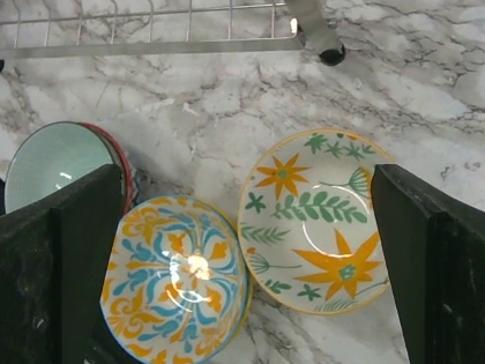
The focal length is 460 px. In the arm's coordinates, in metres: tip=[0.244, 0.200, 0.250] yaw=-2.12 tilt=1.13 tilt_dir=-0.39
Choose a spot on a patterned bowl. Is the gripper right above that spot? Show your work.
Patterned bowl: pixel (307, 231)
Going straight down, the gripper lands at: (342, 198)
Error right in the image ≈ -0.027 m
Error up in the image ≈ -0.025 m
Image right, in the arm's axes = (cos(yaw), sin(yaw)) = (cos(-2.12), sin(-2.12)) = (-0.522, -0.853)
Image up, in the arm's axes = (-sin(yaw), cos(yaw)) = (0.853, -0.522)
Move = error right · image right + error up · image up = -0.027 · (-0.522, -0.853) + (-0.025) · (0.853, -0.522) = (-0.007, 0.036) m
New position = tip + move = (0.244, 0.200) + (-0.007, 0.036) = (0.237, 0.236) m
Distance to move = √((-0.007)² + 0.036²) = 0.037 m
Lined up (within 0.02 m)? 0.037 ≥ 0.02, so no
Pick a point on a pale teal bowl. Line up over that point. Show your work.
Pale teal bowl: pixel (61, 153)
Going straight down, the gripper lands at: (342, 198)
Error right in the image ≈ -0.243 m
Error up in the image ≈ 0.044 m
Image right, in the arm's axes = (cos(yaw), sin(yaw)) = (cos(-2.12), sin(-2.12)) = (-0.522, -0.853)
Image up, in the arm's axes = (-sin(yaw), cos(yaw)) = (0.853, -0.522)
Move = error right · image right + error up · image up = -0.243 · (-0.522, -0.853) + 0.044 · (0.853, -0.522) = (0.164, 0.184) m
New position = tip + move = (0.244, 0.200) + (0.164, 0.184) = (0.408, 0.384) m
Distance to move = √(0.164² + 0.184²) = 0.246 m
Lined up before moving (within 0.02 m)? 0.246 ≥ 0.02, so no
